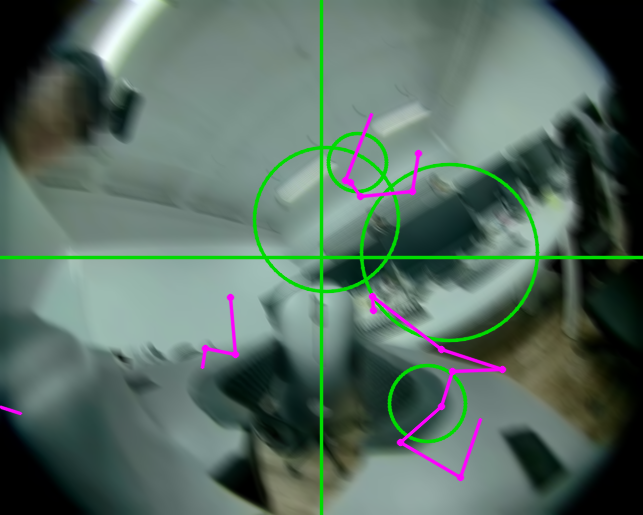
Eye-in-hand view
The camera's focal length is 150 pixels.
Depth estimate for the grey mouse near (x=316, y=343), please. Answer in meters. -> 0.10 m.
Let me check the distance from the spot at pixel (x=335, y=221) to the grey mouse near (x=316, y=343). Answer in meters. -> 3.76 m.
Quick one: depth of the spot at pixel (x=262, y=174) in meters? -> 2.71 m.
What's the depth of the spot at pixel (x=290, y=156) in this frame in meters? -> 2.64 m.
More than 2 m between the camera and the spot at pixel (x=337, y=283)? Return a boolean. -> False
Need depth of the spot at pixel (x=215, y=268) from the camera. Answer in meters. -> 2.12 m.
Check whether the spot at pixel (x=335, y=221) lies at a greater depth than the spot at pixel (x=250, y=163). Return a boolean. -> True
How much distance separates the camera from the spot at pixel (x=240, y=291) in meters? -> 2.28 m.
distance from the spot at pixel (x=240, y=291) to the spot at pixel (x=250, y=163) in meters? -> 2.28 m.
